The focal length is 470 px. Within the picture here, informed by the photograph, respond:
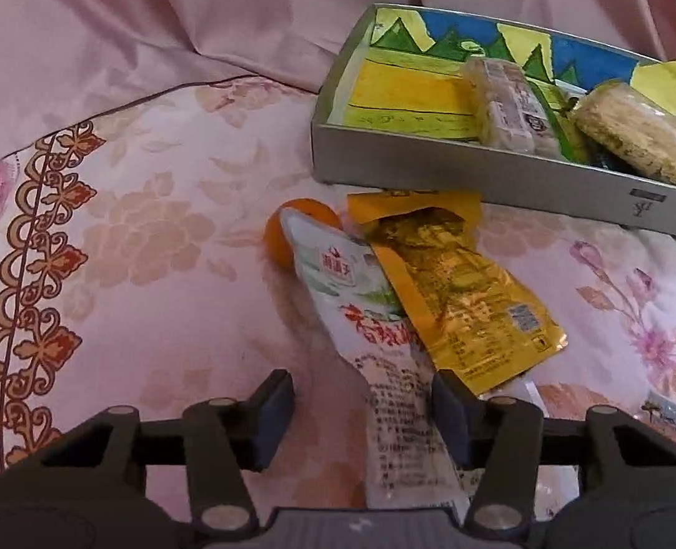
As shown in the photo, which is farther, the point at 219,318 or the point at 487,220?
the point at 487,220

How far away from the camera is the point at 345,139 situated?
228 mm

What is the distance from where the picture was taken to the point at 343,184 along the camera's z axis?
0.245 m

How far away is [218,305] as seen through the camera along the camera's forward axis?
187 millimetres

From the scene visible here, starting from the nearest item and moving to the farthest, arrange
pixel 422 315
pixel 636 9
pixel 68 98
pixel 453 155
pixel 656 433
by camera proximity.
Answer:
pixel 656 433 < pixel 422 315 < pixel 453 155 < pixel 68 98 < pixel 636 9

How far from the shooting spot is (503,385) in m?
0.166

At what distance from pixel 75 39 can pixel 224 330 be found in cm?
31.9

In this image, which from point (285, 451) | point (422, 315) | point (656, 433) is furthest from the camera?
point (422, 315)

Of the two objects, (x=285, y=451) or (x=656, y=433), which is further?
(x=285, y=451)

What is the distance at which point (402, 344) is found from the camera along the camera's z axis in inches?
6.54

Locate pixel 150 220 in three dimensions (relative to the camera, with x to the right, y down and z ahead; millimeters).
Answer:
(-95, -27, 219)

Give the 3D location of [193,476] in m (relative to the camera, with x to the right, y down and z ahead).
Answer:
(-0.024, 0.034, 0.070)

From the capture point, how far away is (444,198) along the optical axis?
215mm

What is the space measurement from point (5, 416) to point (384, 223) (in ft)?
0.600

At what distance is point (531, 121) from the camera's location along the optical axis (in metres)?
0.241

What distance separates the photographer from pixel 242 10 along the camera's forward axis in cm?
35.7

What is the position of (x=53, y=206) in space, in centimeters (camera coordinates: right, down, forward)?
(-15.9, -3.7, 22.0)

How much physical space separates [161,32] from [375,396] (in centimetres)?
36.4

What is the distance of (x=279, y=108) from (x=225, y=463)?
0.268 metres

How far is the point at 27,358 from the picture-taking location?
160 mm

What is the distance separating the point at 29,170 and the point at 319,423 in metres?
0.228

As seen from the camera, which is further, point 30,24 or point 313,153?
point 30,24

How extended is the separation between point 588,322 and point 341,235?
11.9cm
